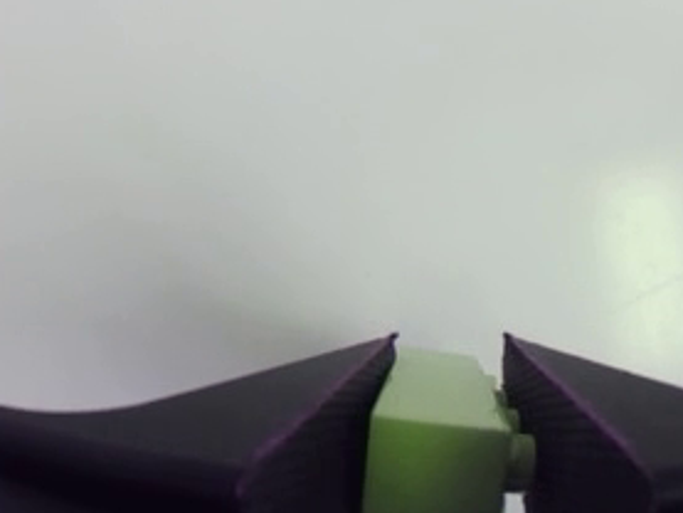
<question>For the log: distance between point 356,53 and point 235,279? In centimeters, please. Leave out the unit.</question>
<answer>7.6</answer>
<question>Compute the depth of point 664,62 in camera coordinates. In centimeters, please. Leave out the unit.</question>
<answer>14.4</answer>
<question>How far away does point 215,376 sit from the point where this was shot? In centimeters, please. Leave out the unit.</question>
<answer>15.9</answer>
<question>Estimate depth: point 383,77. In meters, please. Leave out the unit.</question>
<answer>0.159</answer>
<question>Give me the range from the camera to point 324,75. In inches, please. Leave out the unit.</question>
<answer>6.4</answer>
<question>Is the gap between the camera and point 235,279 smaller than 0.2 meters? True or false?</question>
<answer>true</answer>
